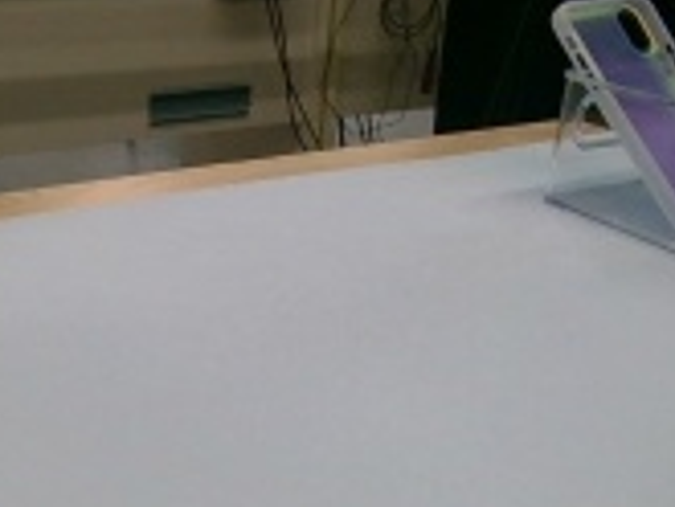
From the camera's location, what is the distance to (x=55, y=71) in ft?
4.854

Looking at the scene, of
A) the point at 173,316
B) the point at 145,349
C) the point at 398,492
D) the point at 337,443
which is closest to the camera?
the point at 398,492

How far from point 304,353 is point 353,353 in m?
0.019

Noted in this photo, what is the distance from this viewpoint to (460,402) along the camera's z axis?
0.319 meters

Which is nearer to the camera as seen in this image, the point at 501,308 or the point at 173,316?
the point at 173,316

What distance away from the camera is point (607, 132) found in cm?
50.6

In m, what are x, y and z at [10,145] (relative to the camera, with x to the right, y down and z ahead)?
(-0.567, -0.190, 1.482)

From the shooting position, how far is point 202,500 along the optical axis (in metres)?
0.249

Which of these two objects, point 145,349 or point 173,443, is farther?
point 145,349

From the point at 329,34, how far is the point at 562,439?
154.3 cm

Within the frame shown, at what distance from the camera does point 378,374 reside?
331 mm

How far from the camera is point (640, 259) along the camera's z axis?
1.534 feet

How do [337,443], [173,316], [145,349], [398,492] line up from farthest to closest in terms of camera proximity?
[173,316] → [145,349] → [337,443] → [398,492]

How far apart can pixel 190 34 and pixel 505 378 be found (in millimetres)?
1377

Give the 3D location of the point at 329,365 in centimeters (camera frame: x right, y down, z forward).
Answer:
(-0.4, 4.2, 33.1)

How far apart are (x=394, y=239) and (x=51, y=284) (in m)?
0.176

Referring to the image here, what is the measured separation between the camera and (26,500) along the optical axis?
23.8cm

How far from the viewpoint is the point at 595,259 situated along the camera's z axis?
1.515 feet

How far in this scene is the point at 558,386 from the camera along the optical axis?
33.7cm

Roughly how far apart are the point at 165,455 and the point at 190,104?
57.02 inches

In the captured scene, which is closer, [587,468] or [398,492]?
[398,492]

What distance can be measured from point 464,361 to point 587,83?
0.215 metres

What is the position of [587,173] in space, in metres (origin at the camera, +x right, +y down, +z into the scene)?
(0.138, -0.044, 0.537)
